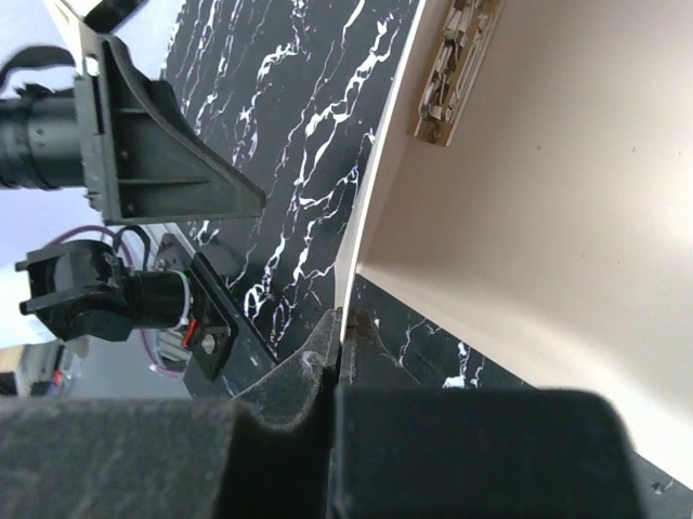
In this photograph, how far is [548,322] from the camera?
0.793 ft

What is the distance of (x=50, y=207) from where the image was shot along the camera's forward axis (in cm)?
70.5

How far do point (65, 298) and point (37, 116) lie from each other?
0.586ft

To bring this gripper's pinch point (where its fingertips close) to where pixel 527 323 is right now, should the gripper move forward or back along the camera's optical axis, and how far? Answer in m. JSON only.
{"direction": "forward", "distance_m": 0.100}

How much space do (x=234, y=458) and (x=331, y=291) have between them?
33.0cm

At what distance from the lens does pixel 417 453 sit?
30 millimetres

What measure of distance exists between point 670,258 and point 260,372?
13.32 inches

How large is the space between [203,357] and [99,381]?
339mm

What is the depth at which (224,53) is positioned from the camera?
20.50 inches

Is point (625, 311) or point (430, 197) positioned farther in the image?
point (430, 197)

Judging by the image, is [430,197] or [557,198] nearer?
[557,198]

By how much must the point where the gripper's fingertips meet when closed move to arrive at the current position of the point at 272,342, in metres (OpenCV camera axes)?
(-0.065, 0.054, 0.268)

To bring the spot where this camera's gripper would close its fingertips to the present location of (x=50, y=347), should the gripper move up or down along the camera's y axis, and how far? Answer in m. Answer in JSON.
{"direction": "down", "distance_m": 0.148}

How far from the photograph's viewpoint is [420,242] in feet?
1.01

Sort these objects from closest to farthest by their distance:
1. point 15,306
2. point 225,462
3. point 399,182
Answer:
point 225,462
point 399,182
point 15,306

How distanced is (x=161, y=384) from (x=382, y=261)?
1.242 feet

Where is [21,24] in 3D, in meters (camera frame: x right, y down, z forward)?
(-0.384, -0.279, 0.573)

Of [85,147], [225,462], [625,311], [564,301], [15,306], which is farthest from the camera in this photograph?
[15,306]

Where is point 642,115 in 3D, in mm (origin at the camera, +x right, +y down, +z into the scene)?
(141, -69, 215)

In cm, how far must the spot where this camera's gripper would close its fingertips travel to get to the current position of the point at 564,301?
14.3

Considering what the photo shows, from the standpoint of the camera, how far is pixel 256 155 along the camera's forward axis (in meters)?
0.46

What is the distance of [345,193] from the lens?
0.36m

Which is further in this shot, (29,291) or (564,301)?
(29,291)

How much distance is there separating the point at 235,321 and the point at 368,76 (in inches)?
10.39

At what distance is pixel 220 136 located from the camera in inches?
20.17

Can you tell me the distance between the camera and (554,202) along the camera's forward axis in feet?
0.80

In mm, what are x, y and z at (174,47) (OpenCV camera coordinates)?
(-221, -275, 617)
